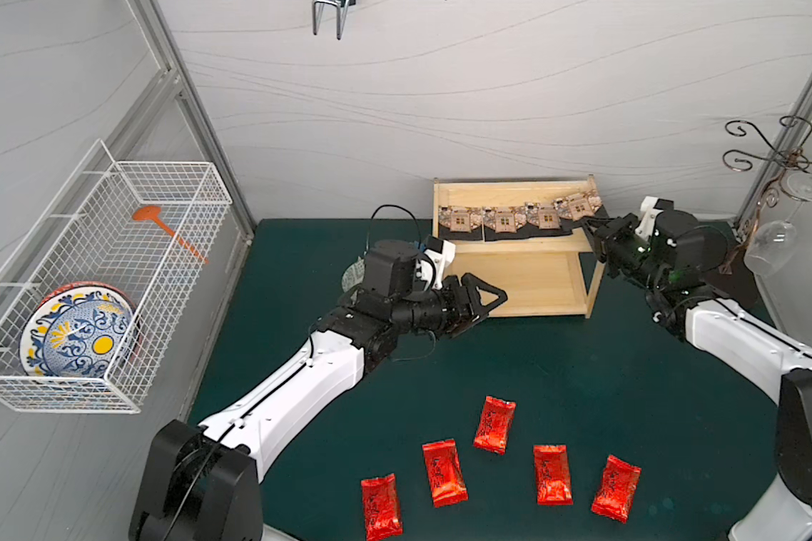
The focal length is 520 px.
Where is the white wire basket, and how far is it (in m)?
(137, 240), 0.774 m
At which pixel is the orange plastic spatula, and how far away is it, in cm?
(146, 212), 80.2 cm
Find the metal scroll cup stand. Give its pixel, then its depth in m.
(738, 160), 0.877 m
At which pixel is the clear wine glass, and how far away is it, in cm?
(772, 235), 92.2 cm
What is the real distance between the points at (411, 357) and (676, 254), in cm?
37.7
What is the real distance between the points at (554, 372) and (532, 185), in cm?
36.0
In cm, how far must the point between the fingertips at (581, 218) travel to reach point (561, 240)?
5.5
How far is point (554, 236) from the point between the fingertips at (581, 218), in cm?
5.9
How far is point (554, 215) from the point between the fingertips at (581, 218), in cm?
6.9
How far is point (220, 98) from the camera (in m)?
1.01
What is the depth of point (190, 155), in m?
1.06
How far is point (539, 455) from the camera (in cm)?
87.2
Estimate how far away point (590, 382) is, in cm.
97.1
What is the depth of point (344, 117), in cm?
105.7
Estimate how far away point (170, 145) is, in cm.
96.9
